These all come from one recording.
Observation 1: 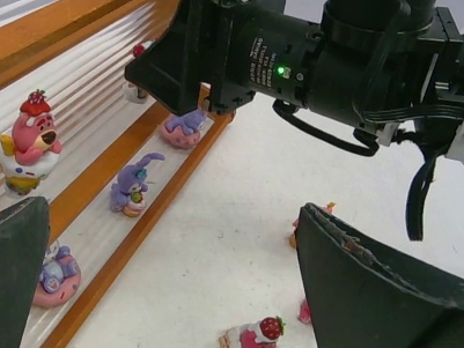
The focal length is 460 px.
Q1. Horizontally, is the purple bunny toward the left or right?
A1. left

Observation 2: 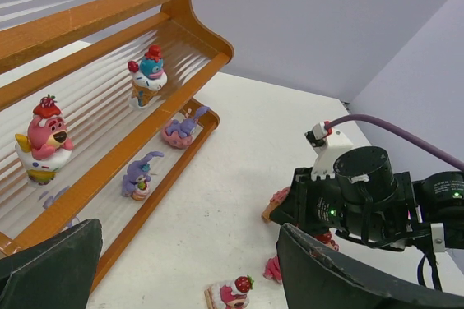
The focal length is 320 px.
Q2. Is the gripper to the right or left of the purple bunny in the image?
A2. right

